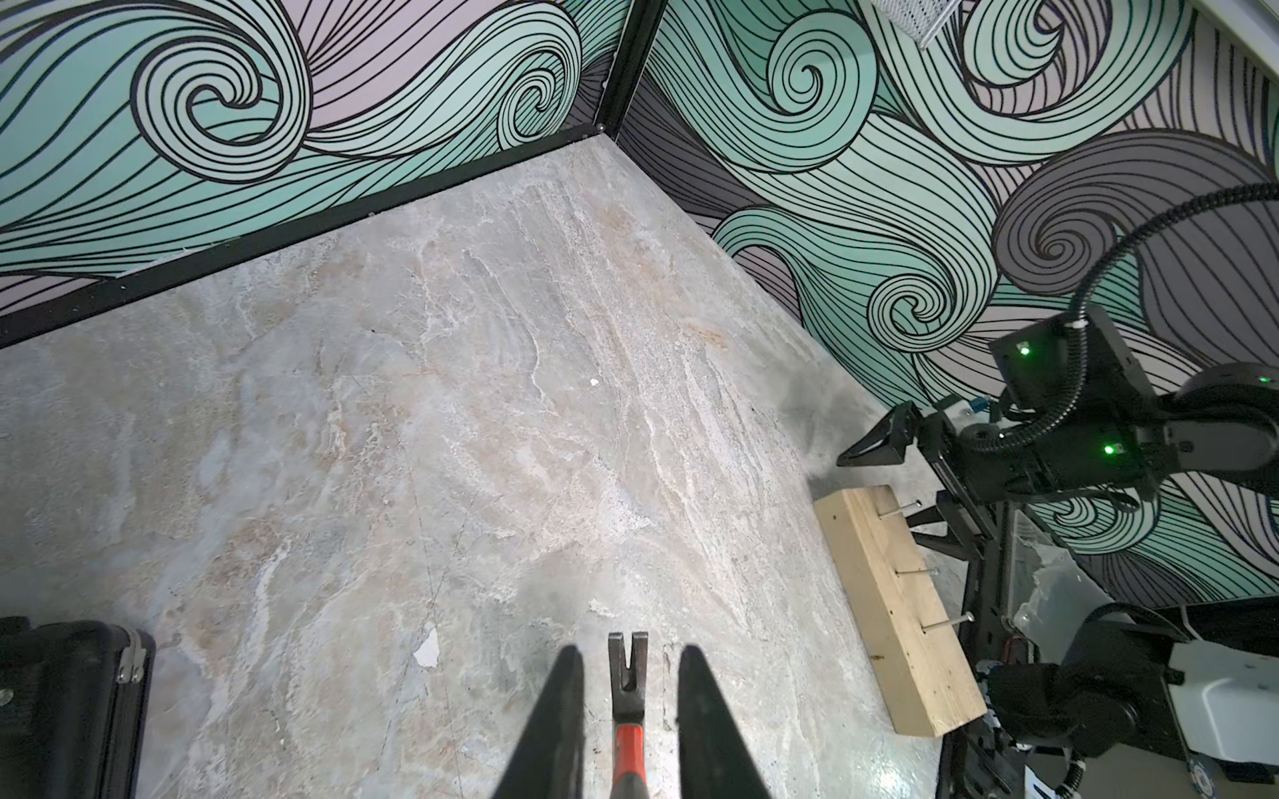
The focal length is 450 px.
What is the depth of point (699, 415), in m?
0.47
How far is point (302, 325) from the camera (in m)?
0.35
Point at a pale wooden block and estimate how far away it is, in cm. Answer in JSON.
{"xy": [892, 608], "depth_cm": 41.6}
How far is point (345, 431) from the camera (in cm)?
33.0
